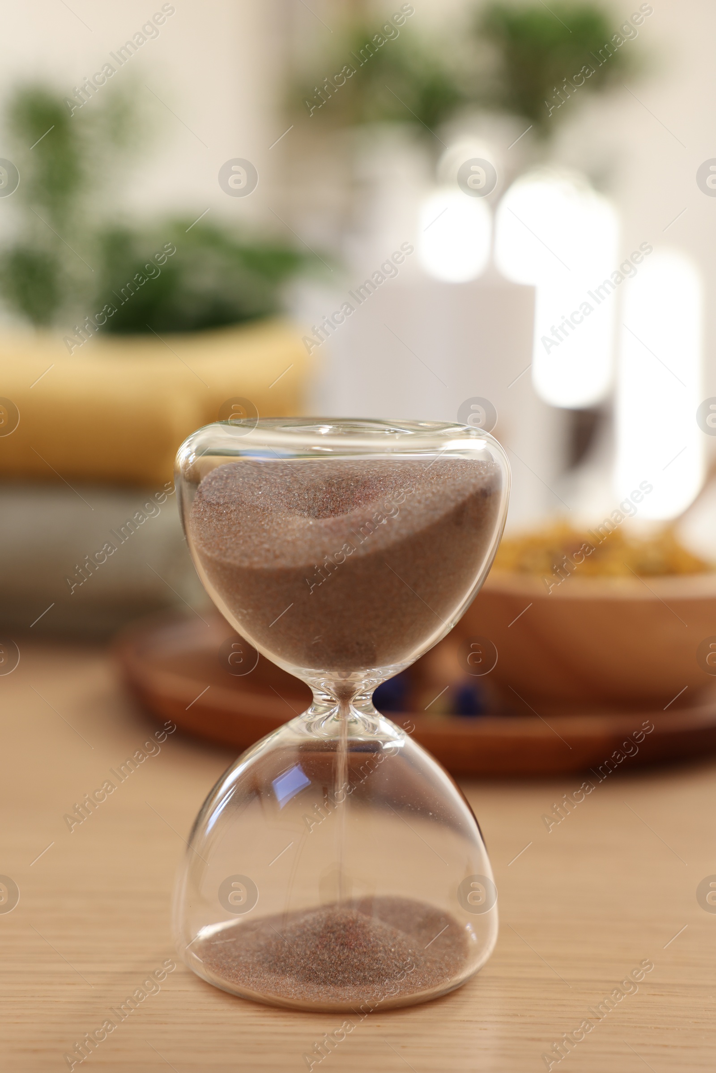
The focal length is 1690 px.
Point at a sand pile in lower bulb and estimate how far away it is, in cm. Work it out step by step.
Pixel: (342, 953)
Endpoints: (202, 959), (466, 947)
Span in the image = sqrt((466 - 202)^2 + (959 - 947)^2) = 264 px
True span: about 4.8 cm
Distance = focal length * true span / span in the image = 1690 * 4.8 / 264 = 30.7 cm
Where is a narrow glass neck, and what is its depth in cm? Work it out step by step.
Pixel: (342, 710)
Endpoints: (300, 716), (377, 710)
Span in the image = sqrt((377 - 300)^2 + (716 - 710)^2) = 77 px
True span: about 1.5 cm
Distance = focal length * true span / span in the image = 1690 * 1.5 / 77 = 32.9 cm
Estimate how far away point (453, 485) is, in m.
0.294
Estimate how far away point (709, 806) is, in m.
0.401
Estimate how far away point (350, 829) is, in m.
0.311
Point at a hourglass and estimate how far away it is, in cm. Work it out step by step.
Pixel: (338, 775)
Endpoints: (334, 1007), (343, 423)
Span in the image = sqrt((343 - 334)^2 + (1007 - 423)^2) = 584 px
True span: about 10.6 cm
Distance = focal length * true span / span in the image = 1690 * 10.6 / 584 = 30.7 cm
